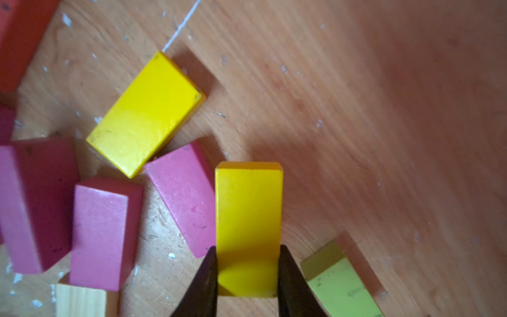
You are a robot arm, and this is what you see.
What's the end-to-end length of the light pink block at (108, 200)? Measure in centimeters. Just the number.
6

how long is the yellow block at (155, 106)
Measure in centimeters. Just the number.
6

